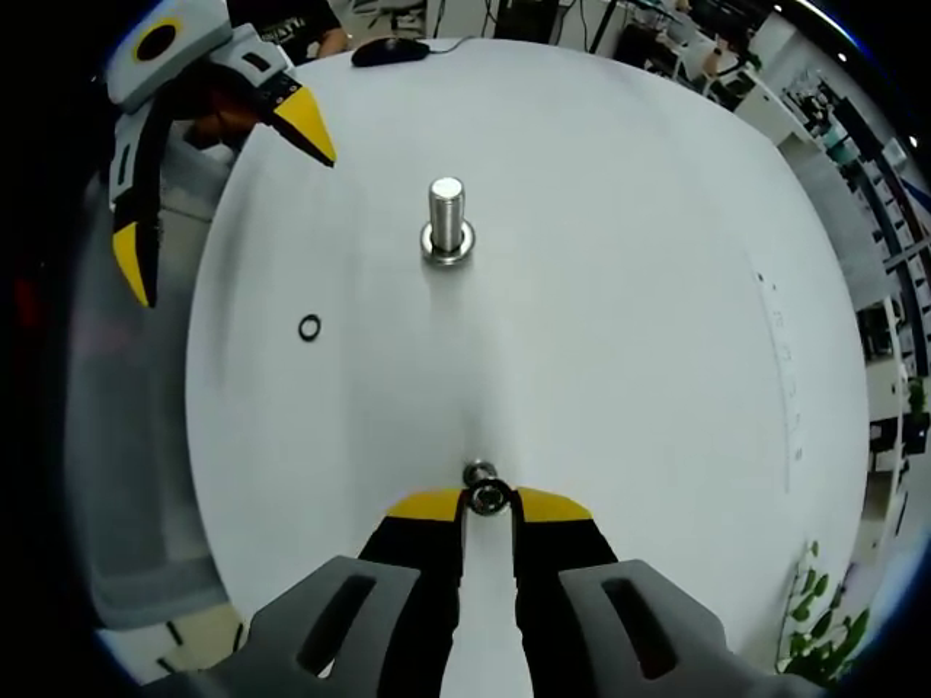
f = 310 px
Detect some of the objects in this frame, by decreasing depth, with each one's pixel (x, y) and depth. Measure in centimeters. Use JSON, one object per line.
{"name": "silver metal bolt", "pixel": [447, 239], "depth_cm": 17.4}
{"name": "silver metal bolt", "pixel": [488, 495], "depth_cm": 11.9}

